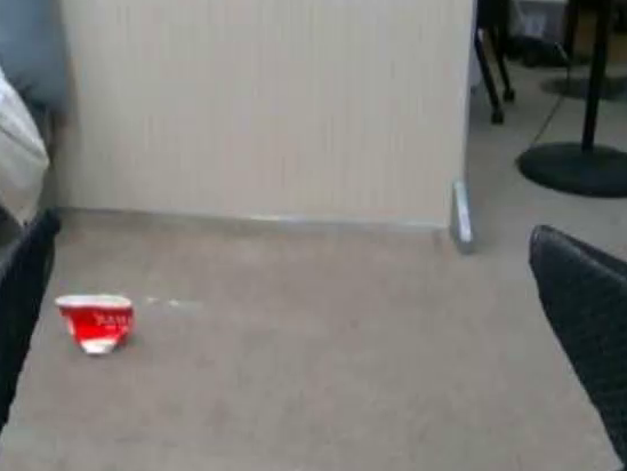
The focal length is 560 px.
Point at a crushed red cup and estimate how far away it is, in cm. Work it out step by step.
Pixel: (97, 319)
Endpoints: (66, 325), (133, 325)
Size in the image = 133 − 66 = 67 px
True size ≈ 13.3 cm
Depth = focal length × true size ÷ size in the image = 560 × 13.3 ÷ 67 = 111.2 cm
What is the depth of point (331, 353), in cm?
106.7
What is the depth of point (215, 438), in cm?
89.3
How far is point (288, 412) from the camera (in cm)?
93.5
